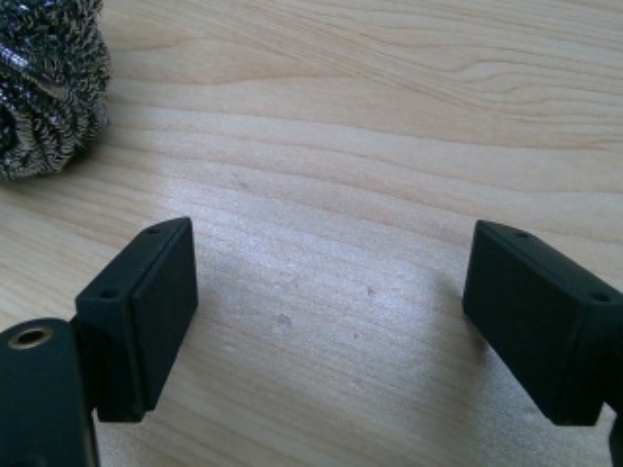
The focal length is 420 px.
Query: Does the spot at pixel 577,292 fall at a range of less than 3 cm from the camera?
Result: No
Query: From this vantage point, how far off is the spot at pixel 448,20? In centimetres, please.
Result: 16.0 cm
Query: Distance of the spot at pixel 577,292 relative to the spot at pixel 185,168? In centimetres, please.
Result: 10.1 cm
